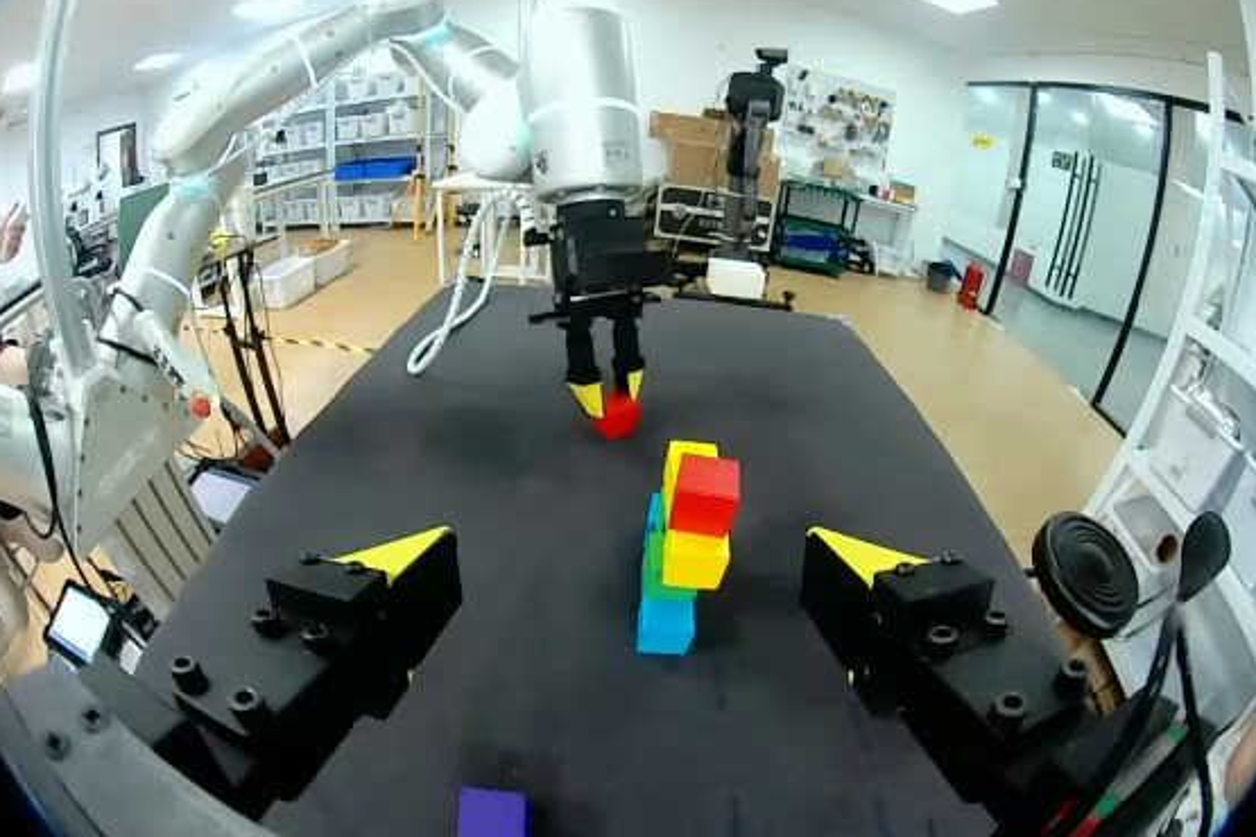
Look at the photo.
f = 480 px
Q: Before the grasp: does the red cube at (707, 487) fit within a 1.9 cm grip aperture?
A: No.
